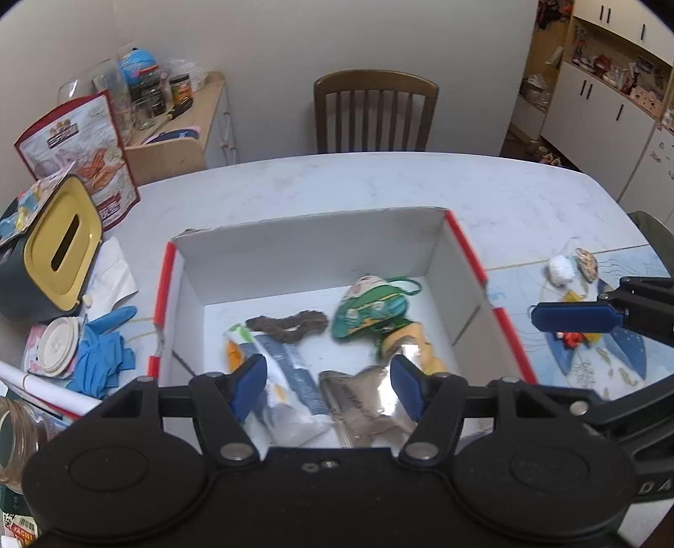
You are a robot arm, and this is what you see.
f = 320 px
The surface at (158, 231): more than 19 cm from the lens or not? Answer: Yes.
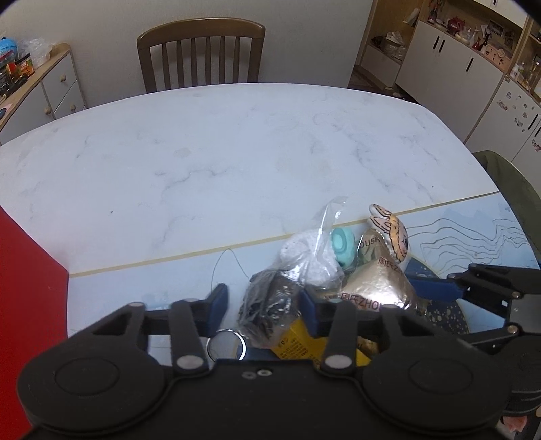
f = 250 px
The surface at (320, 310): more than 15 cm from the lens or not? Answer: No.
